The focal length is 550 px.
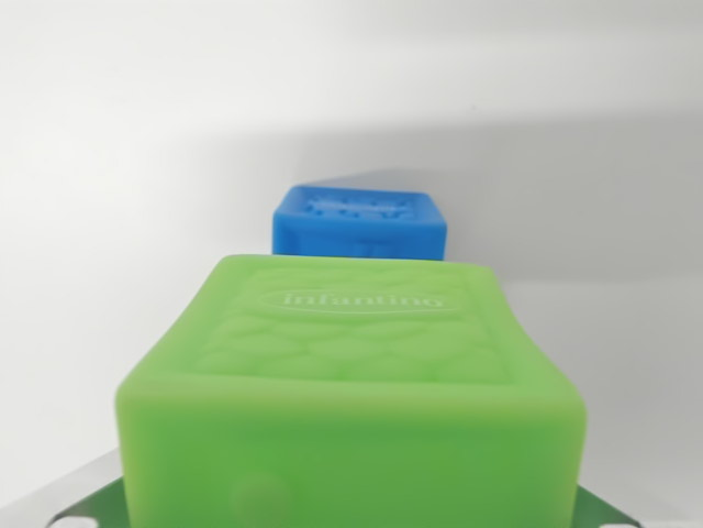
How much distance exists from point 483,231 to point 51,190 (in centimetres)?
17.0

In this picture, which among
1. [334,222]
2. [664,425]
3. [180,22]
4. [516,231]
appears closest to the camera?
[334,222]

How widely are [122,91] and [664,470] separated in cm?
27.7

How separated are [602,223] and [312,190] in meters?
0.12

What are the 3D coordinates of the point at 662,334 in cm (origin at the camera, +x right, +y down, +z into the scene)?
(12.6, 2.9, 23.3)

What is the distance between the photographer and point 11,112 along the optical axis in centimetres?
21.0

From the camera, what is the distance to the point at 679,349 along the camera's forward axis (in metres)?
0.23

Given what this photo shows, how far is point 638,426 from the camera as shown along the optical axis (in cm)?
24.5

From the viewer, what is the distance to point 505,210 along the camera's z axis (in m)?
0.22

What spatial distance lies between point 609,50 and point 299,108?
0.377 ft

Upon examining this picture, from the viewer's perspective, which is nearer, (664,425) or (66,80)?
(66,80)

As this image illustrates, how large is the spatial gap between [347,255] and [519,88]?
0.309 feet

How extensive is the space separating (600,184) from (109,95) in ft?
0.62

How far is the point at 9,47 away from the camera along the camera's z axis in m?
0.20

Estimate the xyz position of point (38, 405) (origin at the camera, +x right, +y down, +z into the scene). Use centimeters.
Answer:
(-14.0, 6.1, 24.4)

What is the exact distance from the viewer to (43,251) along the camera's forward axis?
0.23 meters

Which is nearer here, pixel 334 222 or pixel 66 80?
pixel 334 222

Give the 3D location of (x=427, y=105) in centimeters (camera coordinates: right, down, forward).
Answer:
(2.5, -6.0, 20.9)

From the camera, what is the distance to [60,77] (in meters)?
0.21

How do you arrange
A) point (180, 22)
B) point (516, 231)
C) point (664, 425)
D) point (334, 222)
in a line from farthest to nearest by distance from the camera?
1. point (664, 425)
2. point (516, 231)
3. point (180, 22)
4. point (334, 222)

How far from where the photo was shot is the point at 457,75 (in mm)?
206

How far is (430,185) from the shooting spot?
21.7 cm

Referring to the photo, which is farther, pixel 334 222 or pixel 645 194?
pixel 645 194
